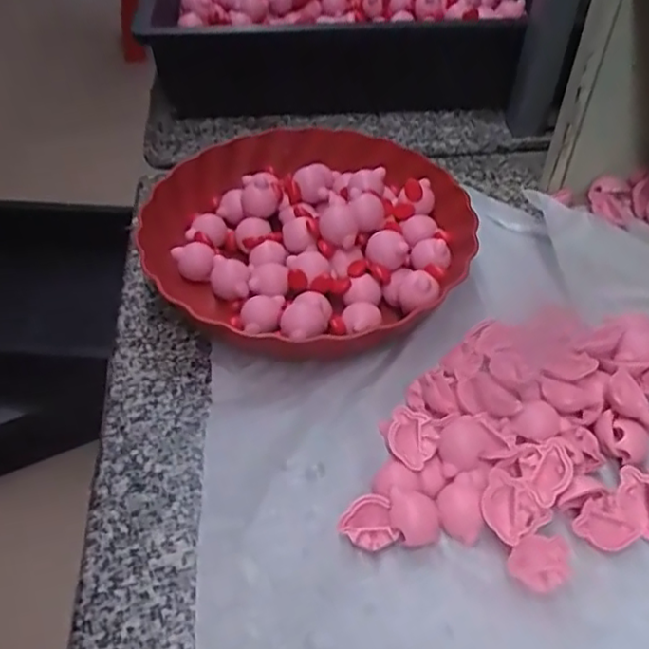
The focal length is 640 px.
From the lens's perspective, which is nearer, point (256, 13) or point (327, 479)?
point (327, 479)

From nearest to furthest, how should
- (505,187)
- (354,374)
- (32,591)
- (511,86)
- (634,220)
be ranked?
(354,374)
(634,220)
(505,187)
(511,86)
(32,591)

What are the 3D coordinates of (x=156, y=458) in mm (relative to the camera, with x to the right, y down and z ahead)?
(-104, 83, 392)

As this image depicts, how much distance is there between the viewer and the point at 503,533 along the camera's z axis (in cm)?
34.0

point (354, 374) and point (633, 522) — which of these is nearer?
point (633, 522)

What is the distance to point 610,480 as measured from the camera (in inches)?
14.43

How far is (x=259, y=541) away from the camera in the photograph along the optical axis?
35.1cm

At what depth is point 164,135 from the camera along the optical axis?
651 mm

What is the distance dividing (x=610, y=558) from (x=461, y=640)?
0.096 m

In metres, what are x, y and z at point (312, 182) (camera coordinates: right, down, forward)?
(-0.010, -0.117, 0.524)

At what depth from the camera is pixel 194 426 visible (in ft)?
1.337

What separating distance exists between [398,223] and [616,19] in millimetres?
207

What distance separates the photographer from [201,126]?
2.175 ft

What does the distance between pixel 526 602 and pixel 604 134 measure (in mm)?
360

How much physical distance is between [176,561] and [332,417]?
12.6 centimetres

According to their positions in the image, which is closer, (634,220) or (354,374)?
(354,374)

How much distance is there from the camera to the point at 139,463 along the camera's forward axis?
1.279 ft

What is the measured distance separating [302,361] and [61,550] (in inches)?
46.78

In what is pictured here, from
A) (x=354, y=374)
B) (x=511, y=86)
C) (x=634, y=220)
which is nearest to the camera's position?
(x=354, y=374)

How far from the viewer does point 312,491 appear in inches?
14.63

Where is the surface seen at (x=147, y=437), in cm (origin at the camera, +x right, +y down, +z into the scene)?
(-11.2, 7.2, 40.3)

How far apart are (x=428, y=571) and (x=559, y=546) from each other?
7.1 centimetres

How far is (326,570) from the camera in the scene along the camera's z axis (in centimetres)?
34.2
